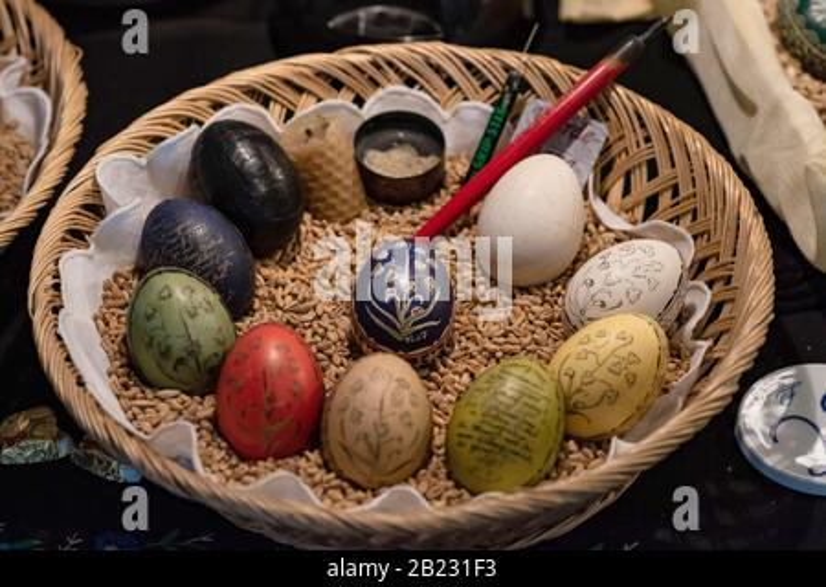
Q: How much jaw opening does the plain white egg located at <535, 219> require in cm?
A: 4.8
Q: How much jaw opening does the olive green egg located at <507, 428> require in cm?
A: 4.4
Q: How much jaw opening does the black painted egg located at <248, 182> require in cm?
A: 3.9
Q: How much jaw opening does the blue egg with white pattern located at <404, 299> require in cm?
A: 4.2
Q: How much jaw opening does the decorated easter egg located at <268, 393> require in cm?
A: 4.2
Q: How far does the wicker basket located at <630, 188> lie from the point of view of this shot in cm?
A: 81.6
Q: length the wicker basket located at <630, 188> please
(in cm)
A: 33.1
Q: Give an estimate of the overall length of the black painted egg located at <248, 182>. (in cm)
A: 6.3
